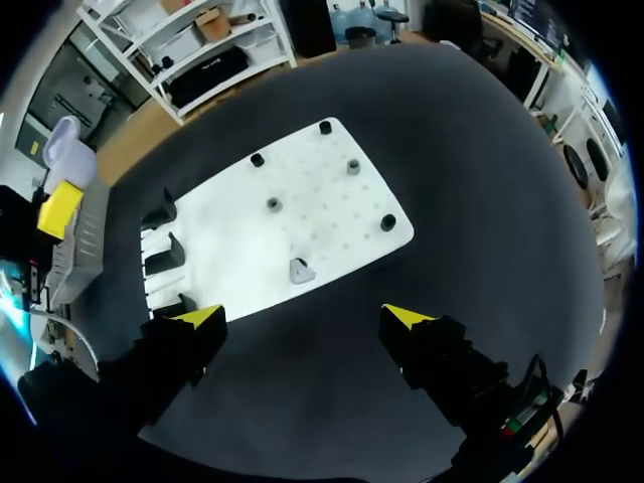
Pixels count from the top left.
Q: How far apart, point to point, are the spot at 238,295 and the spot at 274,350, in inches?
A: Roughly 2.3 in
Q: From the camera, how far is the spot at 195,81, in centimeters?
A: Roughly 125.2 cm
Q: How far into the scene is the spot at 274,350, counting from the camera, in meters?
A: Roughly 0.164 m
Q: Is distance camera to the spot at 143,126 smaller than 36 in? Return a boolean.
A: False
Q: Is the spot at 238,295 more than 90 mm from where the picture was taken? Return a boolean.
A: True
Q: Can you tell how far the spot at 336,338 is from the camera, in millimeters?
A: Roughly 158 mm
